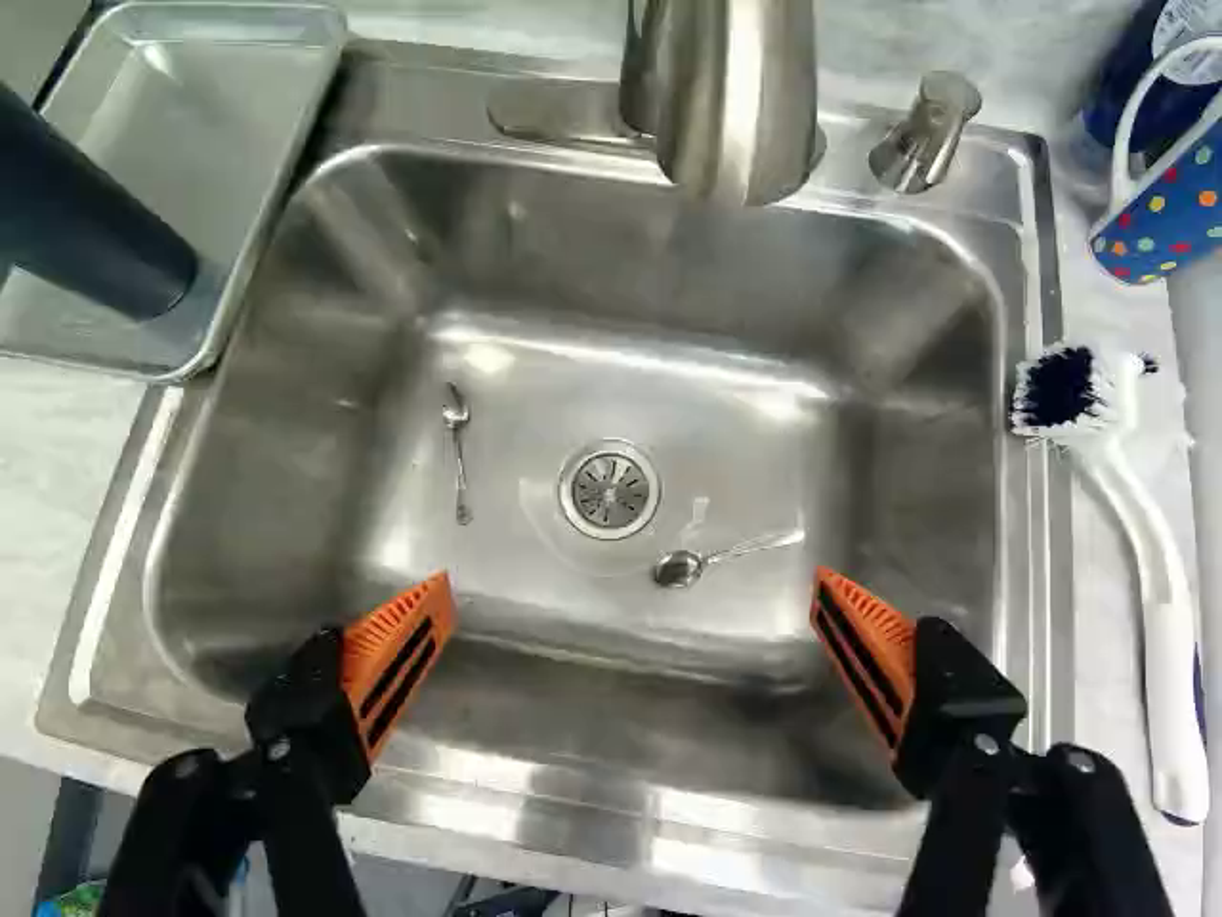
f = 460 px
<question>Which of these two is further from the camera: the brushed-metal faucet at x=736, y=96, the shallow silver metal tray at x=277, y=191?</question>
<answer>The shallow silver metal tray.</answer>
<question>In this image, is the round metal strainer at x=611, y=490 narrower than 0.3 metres? Yes or no?</question>
<answer>Yes.</answer>
<question>Measure how far the shallow silver metal tray at x=277, y=191 and the steel sink at x=764, y=449 are from each other. Give it in meters.</question>
<answer>0.482 metres.</answer>
